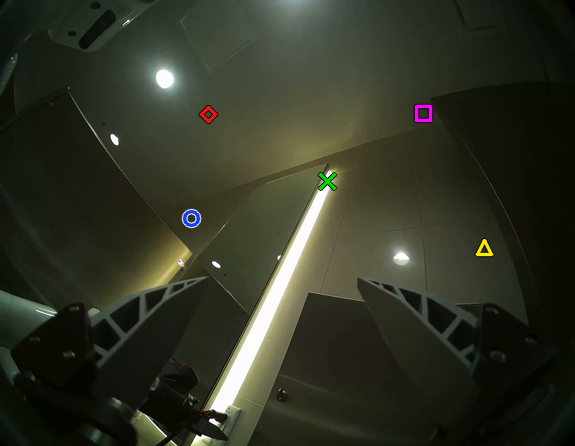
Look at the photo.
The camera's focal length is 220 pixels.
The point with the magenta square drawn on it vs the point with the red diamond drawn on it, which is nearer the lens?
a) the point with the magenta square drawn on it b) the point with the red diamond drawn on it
a

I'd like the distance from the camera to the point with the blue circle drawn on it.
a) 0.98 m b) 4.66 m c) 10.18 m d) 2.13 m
d

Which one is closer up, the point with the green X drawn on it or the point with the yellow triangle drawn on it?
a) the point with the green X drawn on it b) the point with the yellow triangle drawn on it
b

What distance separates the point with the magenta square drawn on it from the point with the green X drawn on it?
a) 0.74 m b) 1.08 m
a

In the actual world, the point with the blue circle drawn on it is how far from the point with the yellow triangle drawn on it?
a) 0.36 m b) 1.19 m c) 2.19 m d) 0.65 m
c

